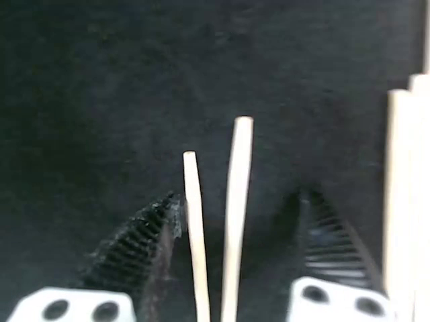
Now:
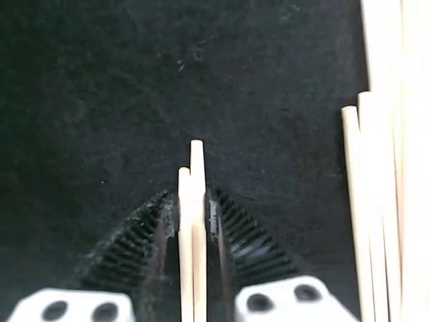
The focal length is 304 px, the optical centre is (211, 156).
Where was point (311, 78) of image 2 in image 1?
[360, 57]
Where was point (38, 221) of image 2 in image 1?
[60, 199]
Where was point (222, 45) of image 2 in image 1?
[266, 17]
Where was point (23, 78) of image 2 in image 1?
[50, 46]
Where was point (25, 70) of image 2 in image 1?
[53, 37]
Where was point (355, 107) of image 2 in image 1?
[405, 90]
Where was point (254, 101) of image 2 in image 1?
[295, 81]
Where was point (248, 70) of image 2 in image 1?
[292, 45]
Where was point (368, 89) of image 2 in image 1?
[422, 72]
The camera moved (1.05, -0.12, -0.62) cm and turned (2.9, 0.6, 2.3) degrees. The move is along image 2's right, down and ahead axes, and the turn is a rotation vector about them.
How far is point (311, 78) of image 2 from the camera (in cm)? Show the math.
In image 1: (360, 57)
Lens distortion: small
Corrected for the turn = (360, 57) rotated by (-2.9, -0.6, -2.3) degrees = (350, 69)
Shift in x = 350 - 311 = 39 px
Pixels from centre = 350 - 211 = 139 px
Depth = (focal length * move right - pixels from centre * move ahead) / shift = (304 * 1.05 - 139 * (-0.62)) / 39 = (319.2 - (-86.18)) / 39 = 405.38 / 39 = 10.4 cm
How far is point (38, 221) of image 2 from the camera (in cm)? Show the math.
In image 1: (60, 199)
Lens distortion: small
Corrected for the turn = (60, 199) rotated by (-2.9, -0.6, -2.3) degrees = (57, 221)
Shift in x = 57 - 38 = 19 px
Pixels from centre = 57 - 211 = -154 px
Depth = (focal length * move right - pixels from centre * move ahead) / shift = (304 * 1.05 - (-154) * (-0.62)) / 19 = (319.2 - 95.48) / 19 = 223.72 / 19 = 11.8 cm
